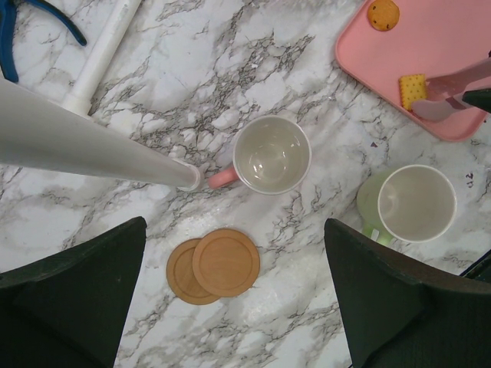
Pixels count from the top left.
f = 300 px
Are my jaws positioned on the left of the pink mug at <271, 149>? (Y/N)
=> Y
in the image, relative to the pink mug at <271, 149>, is the pale green mug at <408, 202> left or right?
=> right
Would the gripper fingertips overshoot the pink mug at <271, 149> given a forward move of 160 millimeters? (Y/N)
=> N
